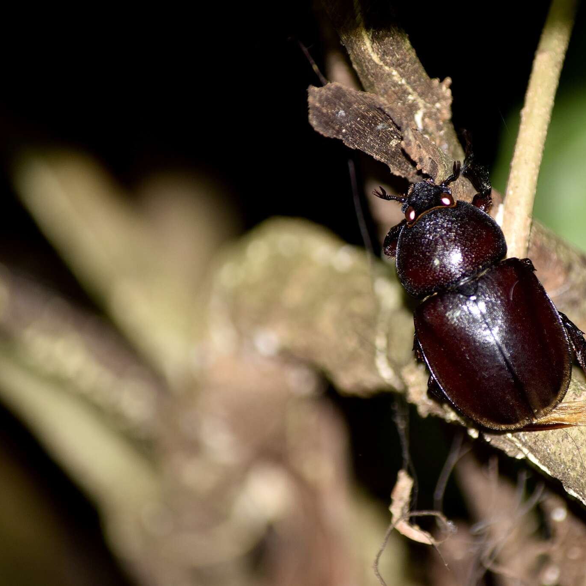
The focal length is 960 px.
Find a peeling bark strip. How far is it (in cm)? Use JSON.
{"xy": [359, 125], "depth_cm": 14.3}
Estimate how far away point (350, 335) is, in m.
0.190
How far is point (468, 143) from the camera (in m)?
0.158
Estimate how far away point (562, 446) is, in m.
0.135
